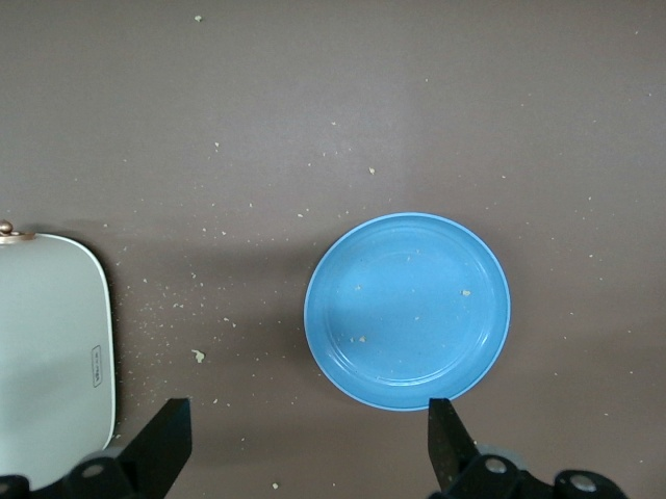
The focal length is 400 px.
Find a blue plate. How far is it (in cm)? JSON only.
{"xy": [408, 301], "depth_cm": 40.5}
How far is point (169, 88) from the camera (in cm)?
37.1
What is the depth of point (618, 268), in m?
0.414
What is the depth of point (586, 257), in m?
0.410
